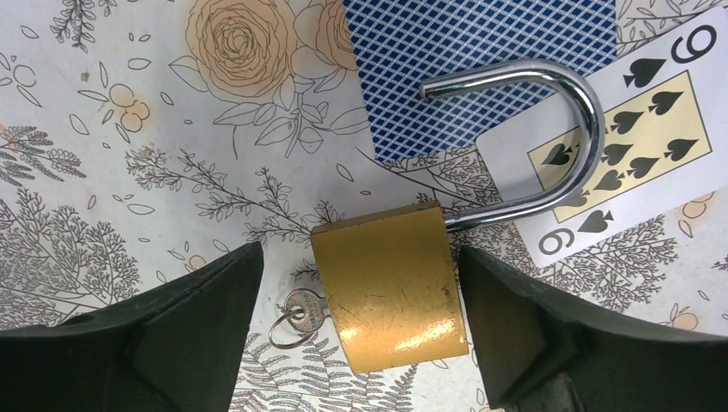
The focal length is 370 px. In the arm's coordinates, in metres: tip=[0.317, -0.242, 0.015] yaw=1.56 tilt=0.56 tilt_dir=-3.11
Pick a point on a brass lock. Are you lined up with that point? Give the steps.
Brass lock: at (380, 251)
Spot straight below the gripper: (360, 256)
Offset right in the picture ~ 0.009 m
Offset up in the picture ~ 0.008 m
Picture right, in the arm's axes = (cos(yaw), sin(yaw)) = (cos(1.56), sin(1.56)) = (0.011, 1.000)
Picture up, in the arm's axes = (-sin(yaw), cos(yaw)) = (-1.000, 0.011)
Move = offset right * picture right + offset up * picture up = 0.009 * (0.011, 1.000) + 0.008 * (-1.000, 0.011) = (-0.008, 0.009) m
Target = tip + move = (0.317, -0.242) + (-0.008, 0.009) = (0.309, -0.233) m
Length of the move = sqrt((-0.008)**2 + 0.009**2) = 0.012 m
Lined up (within 0.02 m)? 0.012 < 0.02, so yes
